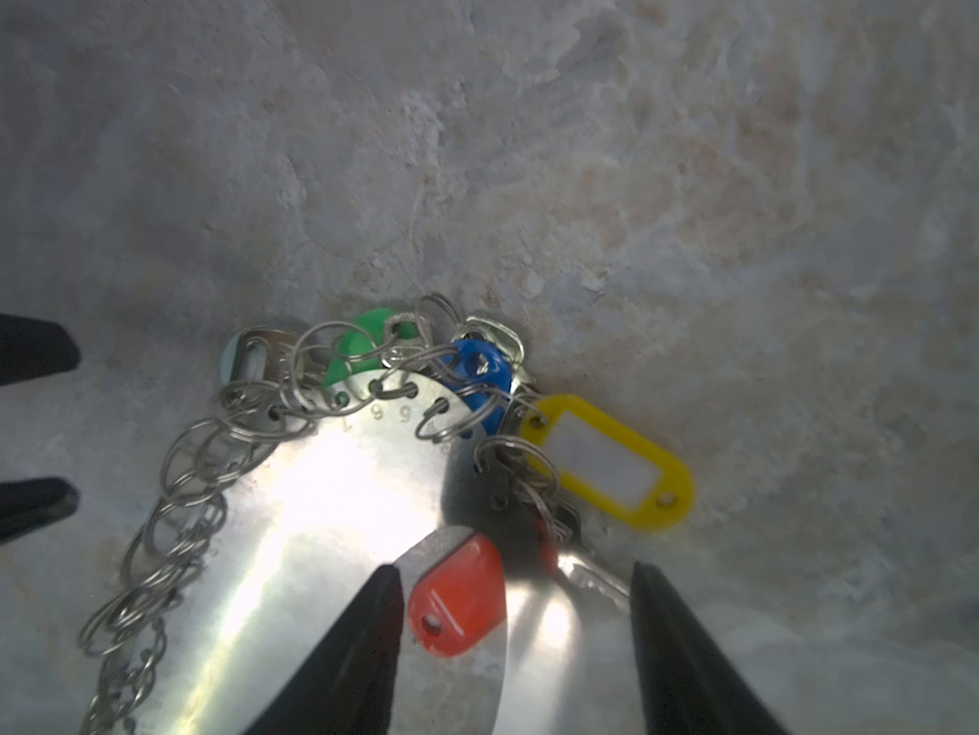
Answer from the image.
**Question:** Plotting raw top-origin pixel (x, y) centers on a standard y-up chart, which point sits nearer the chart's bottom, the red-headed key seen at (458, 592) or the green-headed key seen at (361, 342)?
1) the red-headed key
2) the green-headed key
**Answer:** 2

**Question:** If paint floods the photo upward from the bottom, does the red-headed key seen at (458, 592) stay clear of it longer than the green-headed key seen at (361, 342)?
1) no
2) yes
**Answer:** 1

